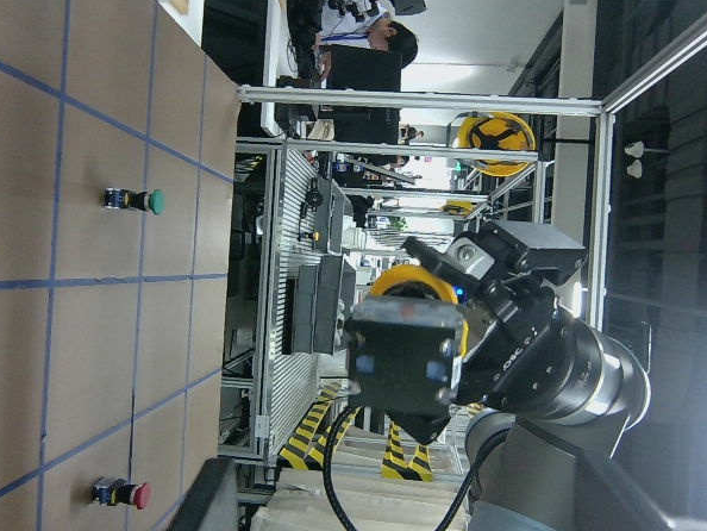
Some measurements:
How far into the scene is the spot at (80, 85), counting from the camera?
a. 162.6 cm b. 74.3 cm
b

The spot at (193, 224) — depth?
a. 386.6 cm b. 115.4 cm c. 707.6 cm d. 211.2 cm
b

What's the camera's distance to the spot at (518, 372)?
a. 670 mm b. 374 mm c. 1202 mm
b

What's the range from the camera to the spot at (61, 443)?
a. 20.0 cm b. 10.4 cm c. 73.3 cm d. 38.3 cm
c

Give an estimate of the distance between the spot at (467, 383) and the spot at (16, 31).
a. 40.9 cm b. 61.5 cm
b

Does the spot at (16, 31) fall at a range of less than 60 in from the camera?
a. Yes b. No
a

